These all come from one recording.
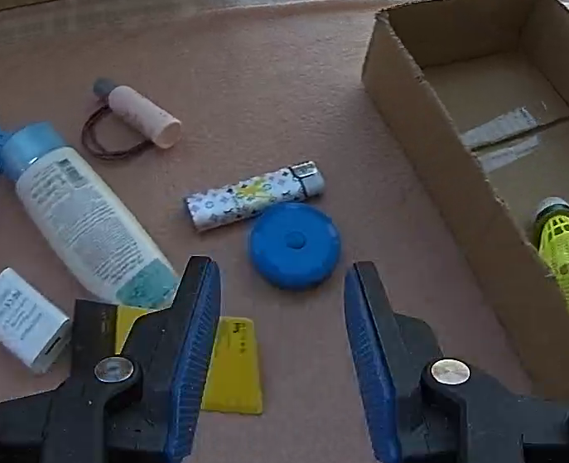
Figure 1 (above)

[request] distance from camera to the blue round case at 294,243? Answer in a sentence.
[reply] In camera coordinates, the blue round case at 294,243 has a depth of 27.5 centimetres.
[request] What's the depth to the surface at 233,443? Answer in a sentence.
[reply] In this image, the depth of the surface at 233,443 is roughly 23.6 centimetres.
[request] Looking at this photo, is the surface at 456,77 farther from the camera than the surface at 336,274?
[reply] Yes.
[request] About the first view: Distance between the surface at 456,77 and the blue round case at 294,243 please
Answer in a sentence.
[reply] The straight-line distance between the surface at 456,77 and the blue round case at 294,243 is 19.1 centimetres.
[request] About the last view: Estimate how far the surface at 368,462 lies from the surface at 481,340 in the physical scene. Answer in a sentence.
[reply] distance from the surface at 481,340 to the surface at 368,462 is roughly 9.3 centimetres
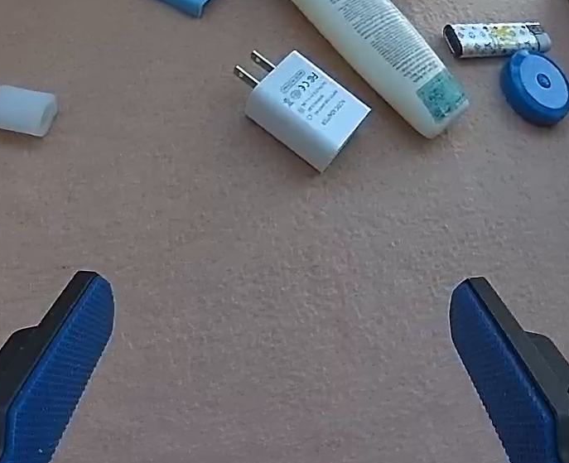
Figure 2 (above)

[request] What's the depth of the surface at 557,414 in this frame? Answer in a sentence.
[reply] The camera is separated from the surface at 557,414 by 7.0 centimetres.
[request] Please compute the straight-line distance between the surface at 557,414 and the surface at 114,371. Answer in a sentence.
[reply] The estimated distance from the surface at 114,371 to the surface at 557,414 is 16.4 centimetres.
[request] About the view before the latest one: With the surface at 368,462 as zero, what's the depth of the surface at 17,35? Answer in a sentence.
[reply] The camera's distance to the surface at 17,35 is greater than its distance to the surface at 368,462 by 11.2 centimetres.
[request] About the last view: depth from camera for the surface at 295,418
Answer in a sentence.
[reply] Along the camera's viewing axis, the surface at 295,418 is 19.8 centimetres out.
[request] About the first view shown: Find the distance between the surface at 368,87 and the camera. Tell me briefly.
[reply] The depth of the surface at 368,87 is 34.0 centimetres.
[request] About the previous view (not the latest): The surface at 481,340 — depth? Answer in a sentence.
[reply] In camera coordinates, the surface at 481,340 has a depth of 27.0 centimetres.
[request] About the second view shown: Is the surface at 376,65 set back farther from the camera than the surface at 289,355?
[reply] Yes.
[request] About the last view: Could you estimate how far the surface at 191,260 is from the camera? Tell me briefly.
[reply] The depth of the surface at 191,260 is 20.9 centimetres.
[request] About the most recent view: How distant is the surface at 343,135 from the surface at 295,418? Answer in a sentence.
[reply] The surface at 295,418 and the surface at 343,135 are 12.1 centimetres apart.
